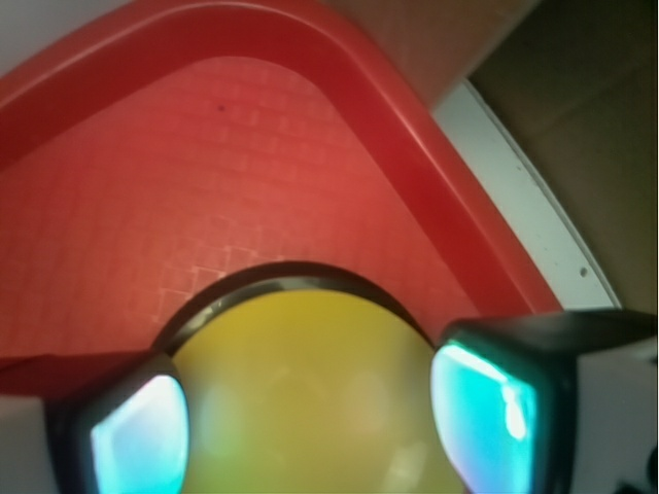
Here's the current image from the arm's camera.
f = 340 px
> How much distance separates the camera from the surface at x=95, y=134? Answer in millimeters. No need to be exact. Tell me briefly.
That's 101 mm.
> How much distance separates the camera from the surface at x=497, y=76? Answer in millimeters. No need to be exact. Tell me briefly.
That's 121 mm.
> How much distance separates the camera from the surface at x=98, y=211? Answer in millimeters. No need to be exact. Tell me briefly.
That's 99 mm.
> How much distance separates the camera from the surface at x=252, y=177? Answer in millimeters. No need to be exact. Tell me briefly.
That's 109 mm.
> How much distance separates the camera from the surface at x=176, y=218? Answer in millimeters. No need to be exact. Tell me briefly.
That's 103 mm.
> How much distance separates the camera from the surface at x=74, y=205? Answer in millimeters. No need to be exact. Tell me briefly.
That's 98 mm.
